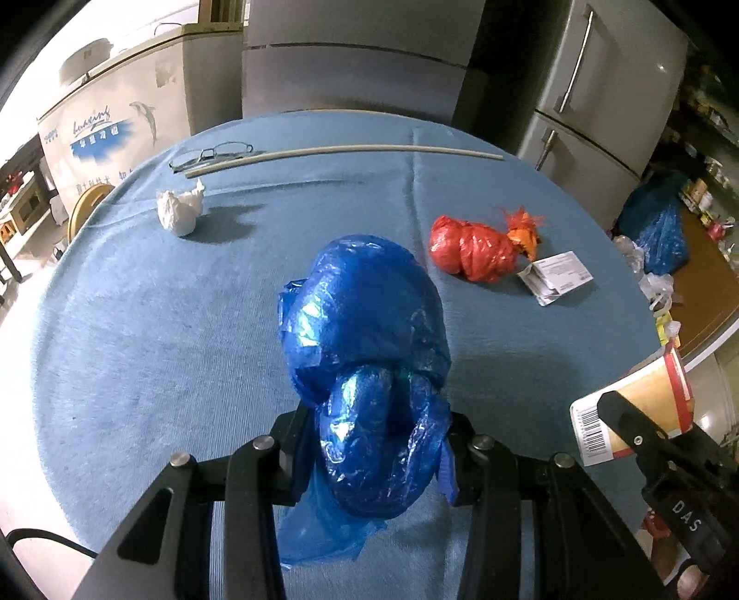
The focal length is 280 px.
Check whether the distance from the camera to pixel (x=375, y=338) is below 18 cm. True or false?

true

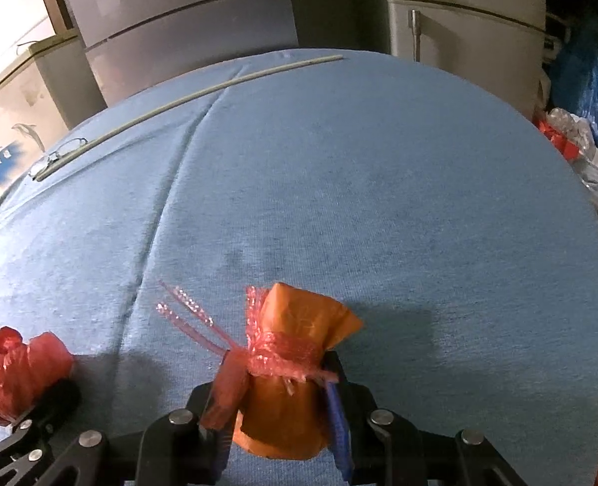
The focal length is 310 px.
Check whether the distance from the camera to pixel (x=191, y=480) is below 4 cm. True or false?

false

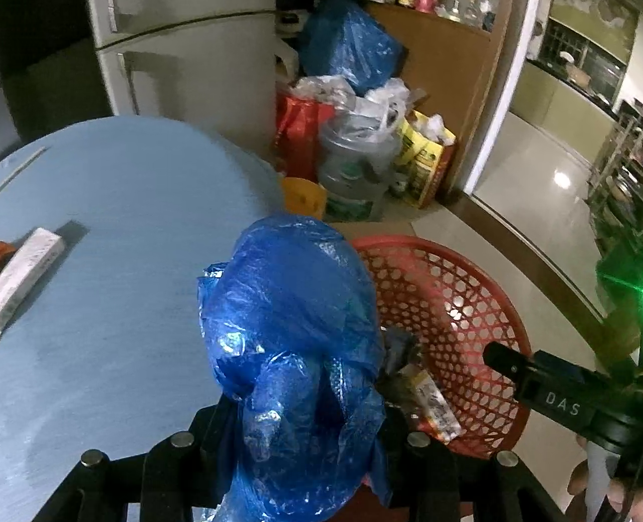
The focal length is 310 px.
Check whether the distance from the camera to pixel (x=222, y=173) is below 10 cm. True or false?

false

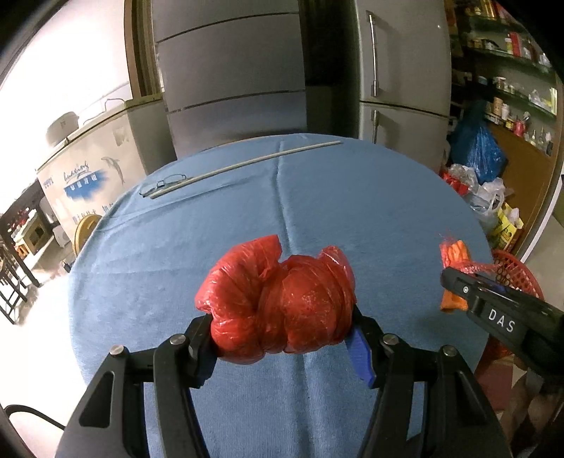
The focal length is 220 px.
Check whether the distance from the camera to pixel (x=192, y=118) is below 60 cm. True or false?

false

